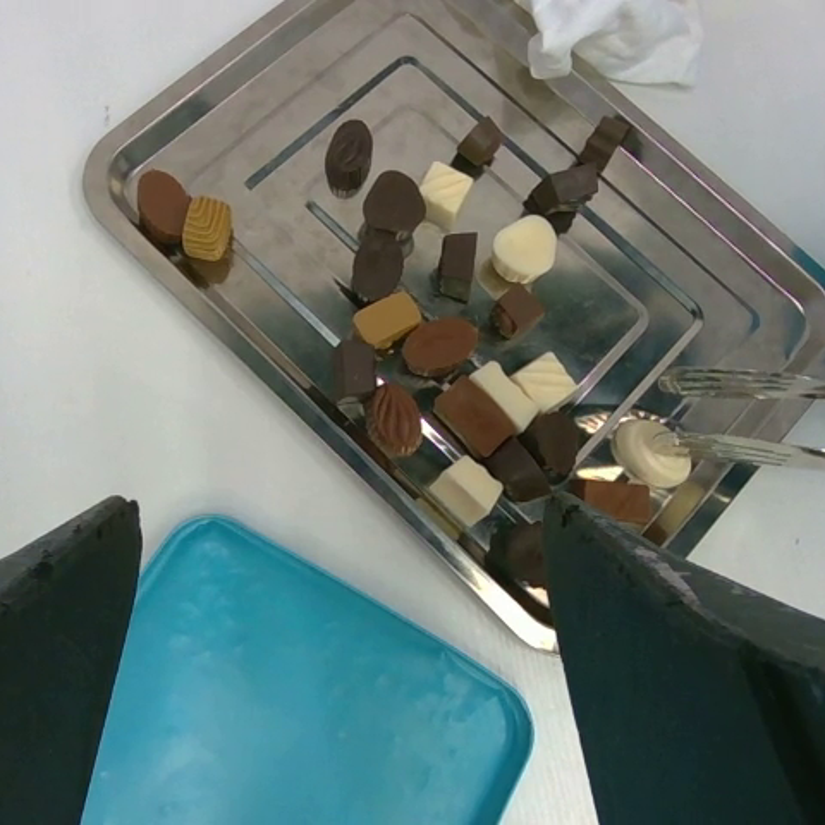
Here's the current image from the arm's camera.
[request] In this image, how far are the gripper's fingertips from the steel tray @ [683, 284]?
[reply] Around 31.6 centimetres to the steel tray @ [683, 284].
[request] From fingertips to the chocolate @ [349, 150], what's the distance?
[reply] That's about 27.9 centimetres.
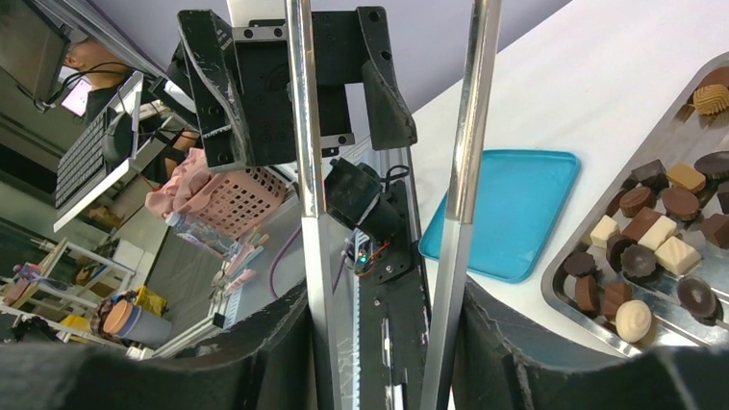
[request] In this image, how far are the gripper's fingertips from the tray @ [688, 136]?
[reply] Around 44.2 centimetres to the tray @ [688, 136].
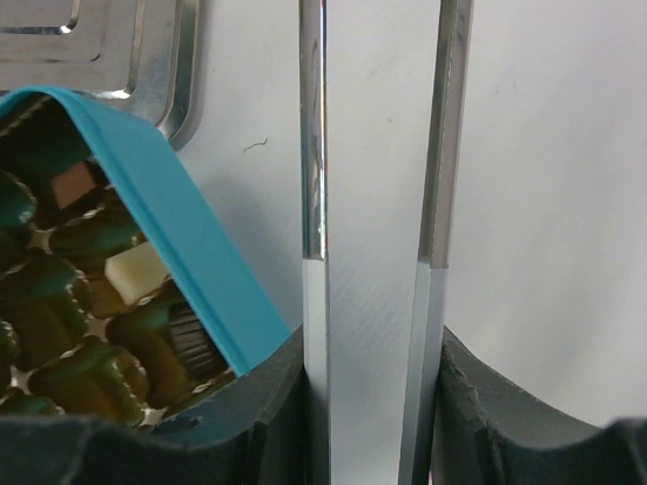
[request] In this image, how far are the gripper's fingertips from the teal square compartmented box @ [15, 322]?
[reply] Around 19.8 centimetres to the teal square compartmented box @ [15, 322].
